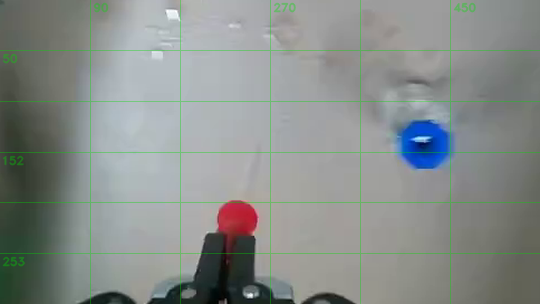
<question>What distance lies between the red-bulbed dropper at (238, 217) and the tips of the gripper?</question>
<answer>Approx. 1.8 cm</answer>
